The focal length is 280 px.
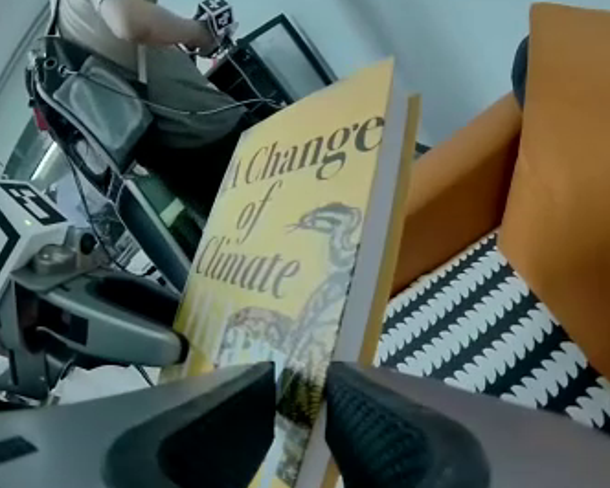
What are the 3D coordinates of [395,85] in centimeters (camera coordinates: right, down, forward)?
(4.6, -7.9, 12.2)

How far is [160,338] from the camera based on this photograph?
0.497 feet

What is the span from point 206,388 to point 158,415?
0.86 inches

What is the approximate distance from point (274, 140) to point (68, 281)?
6.95 inches

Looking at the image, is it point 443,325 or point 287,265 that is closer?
point 287,265

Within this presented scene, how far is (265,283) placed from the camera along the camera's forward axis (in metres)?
0.132

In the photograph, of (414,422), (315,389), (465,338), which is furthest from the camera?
(465,338)

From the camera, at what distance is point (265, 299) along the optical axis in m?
0.129

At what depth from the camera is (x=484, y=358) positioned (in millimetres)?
319

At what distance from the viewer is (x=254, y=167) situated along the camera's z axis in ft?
0.546

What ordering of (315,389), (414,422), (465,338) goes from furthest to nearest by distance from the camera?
(465,338)
(315,389)
(414,422)

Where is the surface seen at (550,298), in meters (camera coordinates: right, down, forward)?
(0.319, 0.077, 0.294)

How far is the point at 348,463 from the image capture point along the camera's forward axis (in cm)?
8.4

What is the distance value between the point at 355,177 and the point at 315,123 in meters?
0.046

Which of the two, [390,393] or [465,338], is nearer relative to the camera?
[390,393]

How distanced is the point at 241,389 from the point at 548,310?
1.297 feet

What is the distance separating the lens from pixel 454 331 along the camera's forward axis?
37.5cm

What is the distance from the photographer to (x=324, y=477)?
0.344 ft

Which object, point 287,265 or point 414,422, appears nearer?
point 414,422

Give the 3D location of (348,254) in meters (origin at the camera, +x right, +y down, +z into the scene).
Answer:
(0.017, 0.004, 0.111)

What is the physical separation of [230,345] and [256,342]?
19 millimetres

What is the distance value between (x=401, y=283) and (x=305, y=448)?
0.444 m

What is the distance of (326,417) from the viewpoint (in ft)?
0.331
